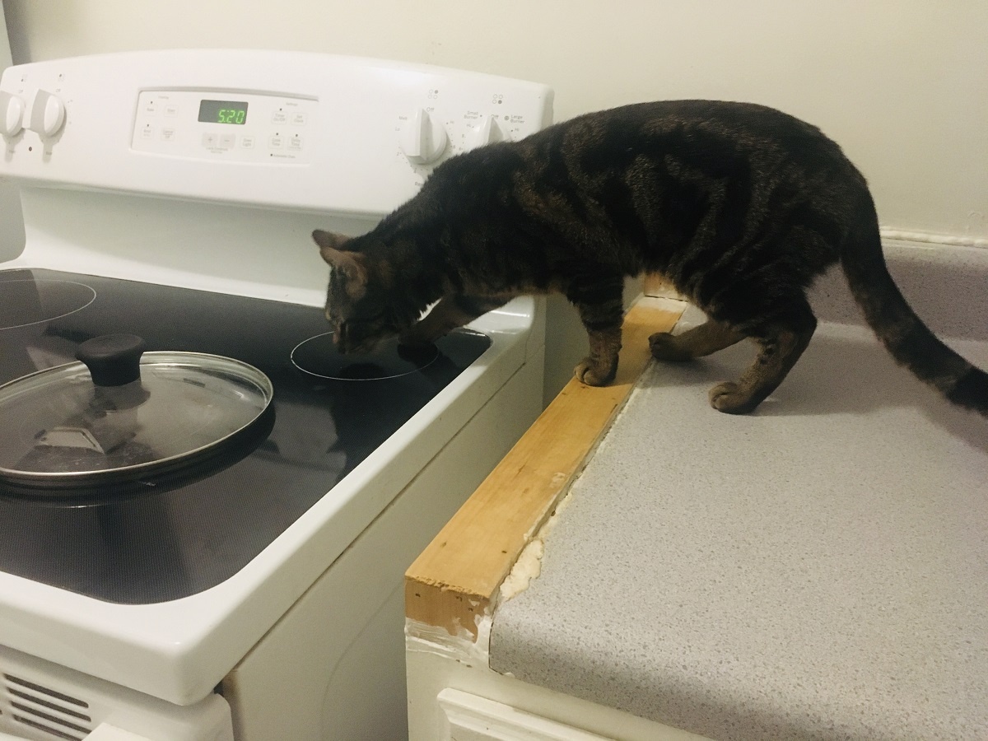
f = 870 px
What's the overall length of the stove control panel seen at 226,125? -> 0.246 m
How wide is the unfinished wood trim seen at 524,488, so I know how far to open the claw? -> 0.064 m
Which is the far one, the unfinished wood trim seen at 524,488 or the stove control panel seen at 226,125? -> the stove control panel
